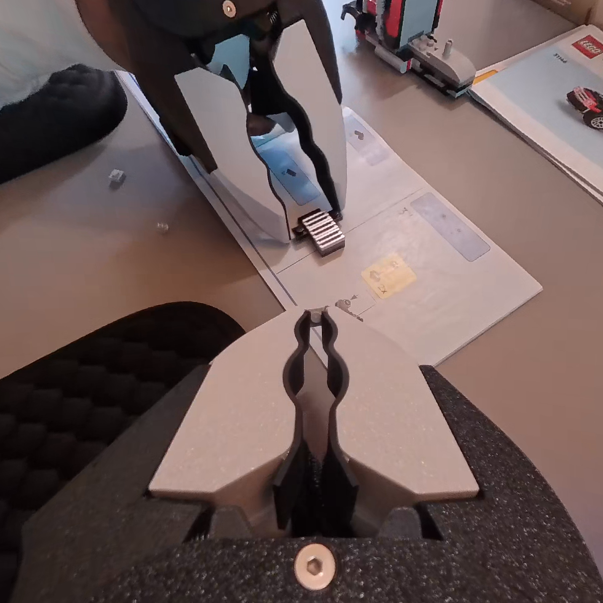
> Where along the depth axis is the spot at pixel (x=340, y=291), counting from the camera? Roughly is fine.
20cm
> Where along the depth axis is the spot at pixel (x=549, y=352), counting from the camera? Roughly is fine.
17cm
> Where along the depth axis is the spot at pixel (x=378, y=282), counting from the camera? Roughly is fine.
20cm
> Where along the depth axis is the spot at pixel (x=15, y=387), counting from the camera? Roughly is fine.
17cm
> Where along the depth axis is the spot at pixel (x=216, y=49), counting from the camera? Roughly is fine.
19cm
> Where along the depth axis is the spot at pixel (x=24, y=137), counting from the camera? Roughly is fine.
26cm
